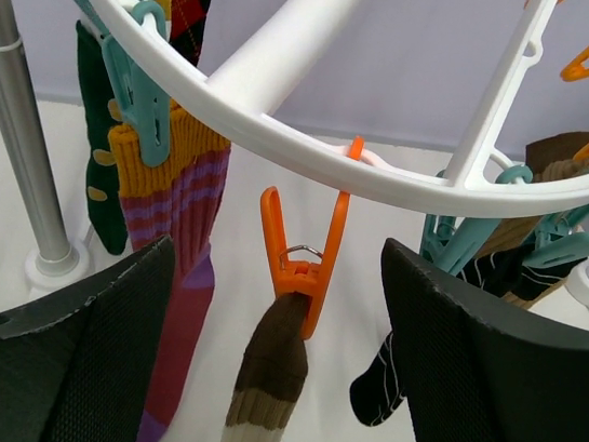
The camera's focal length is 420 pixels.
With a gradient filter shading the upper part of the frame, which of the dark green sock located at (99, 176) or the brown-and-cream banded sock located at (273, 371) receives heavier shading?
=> the dark green sock
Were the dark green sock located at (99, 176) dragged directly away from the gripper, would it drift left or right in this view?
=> left
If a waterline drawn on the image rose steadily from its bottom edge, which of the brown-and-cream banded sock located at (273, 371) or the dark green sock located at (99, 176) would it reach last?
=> the dark green sock
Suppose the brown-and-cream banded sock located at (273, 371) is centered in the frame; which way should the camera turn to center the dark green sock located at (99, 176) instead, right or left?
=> left
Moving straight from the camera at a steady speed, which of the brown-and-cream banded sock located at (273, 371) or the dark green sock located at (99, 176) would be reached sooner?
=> the brown-and-cream banded sock
